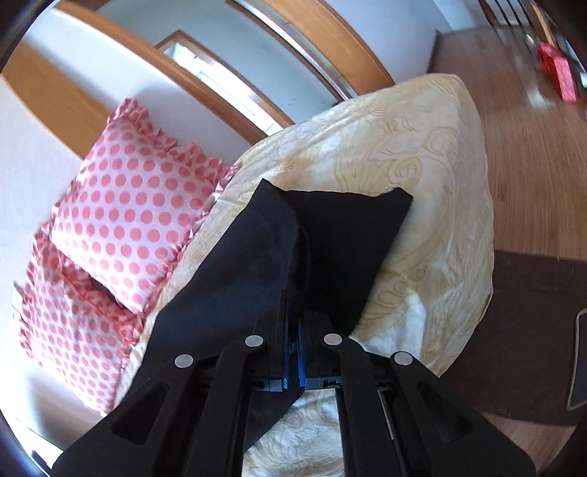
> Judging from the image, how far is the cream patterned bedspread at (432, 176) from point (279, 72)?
264.3 centimeters.
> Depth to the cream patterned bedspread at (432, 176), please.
10.7 centimeters.
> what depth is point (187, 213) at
43.0 centimeters.
